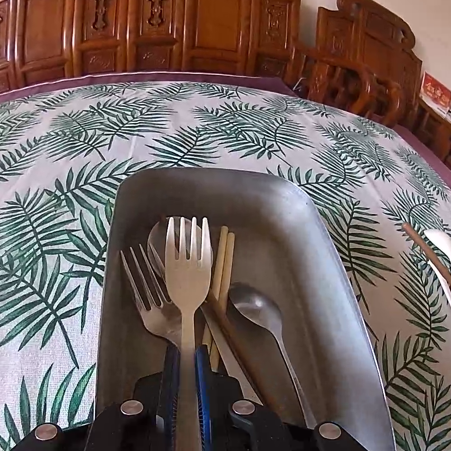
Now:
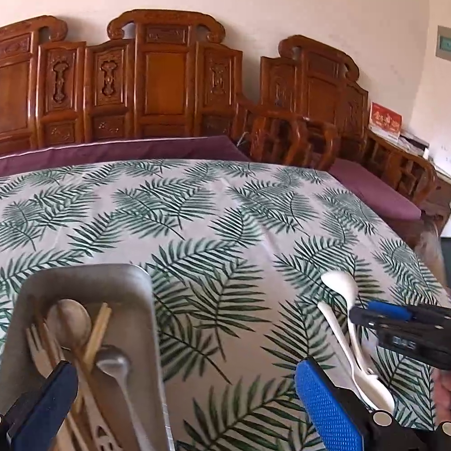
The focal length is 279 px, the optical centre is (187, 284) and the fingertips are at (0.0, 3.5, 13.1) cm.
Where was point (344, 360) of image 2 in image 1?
out of view
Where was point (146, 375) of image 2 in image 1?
[295, 324]
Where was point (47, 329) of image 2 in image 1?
[156, 255]
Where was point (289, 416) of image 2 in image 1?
[424, 380]
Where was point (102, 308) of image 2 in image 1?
[223, 233]
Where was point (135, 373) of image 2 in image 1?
[281, 321]
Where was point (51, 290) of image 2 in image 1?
[156, 199]
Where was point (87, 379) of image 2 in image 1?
[220, 328]
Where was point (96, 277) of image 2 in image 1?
[221, 186]
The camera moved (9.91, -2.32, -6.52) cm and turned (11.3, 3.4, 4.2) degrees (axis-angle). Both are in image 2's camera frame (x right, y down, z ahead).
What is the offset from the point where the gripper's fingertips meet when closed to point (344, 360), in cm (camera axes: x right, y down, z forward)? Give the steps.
Same point in image 1: out of view, so can't triangulate
Depth by eye ≈ 25.7 cm
Right of the camera ≈ 16.9 cm
Down from the camera ≈ 8.1 cm
Offset = (right, down, depth) − fingertips = (16.9, 8.1, 25.7) − (0.0, 3.5, 13.1) = (16.9, 4.6, 12.6) cm
Would the fingertips close on that exact spot? no
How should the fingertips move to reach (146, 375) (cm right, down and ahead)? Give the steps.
Same point in image 1: (295, 324)
Lens distortion: small
With the camera's turn undone = (295, 324) rotated by (-11.3, -3.4, -4.2) degrees = (286, 373)
Shift in x = 286 − 146 = 140 px
Pixels from centre = 286 − 187 = 99 px
Depth = (focal length × move right − pixels from centre × move ahead) ÷ shift = (279 × 9.91 − 99 × (-6.52)) ÷ 140 = (2764.89 − (-645.48)) ÷ 140 = 3410.37 ÷ 140 = 24.4 cm
Right of the camera ≈ -3.7 cm
Down from the camera ≈ 8.3 cm
Offset = (right, down, depth) − fingertips = (-3.7, 8.3, 24.4) − (0.0, 3.5, 13.1) = (-3.7, 4.8, 11.3) cm
Would the fingertips close on that exact spot? no
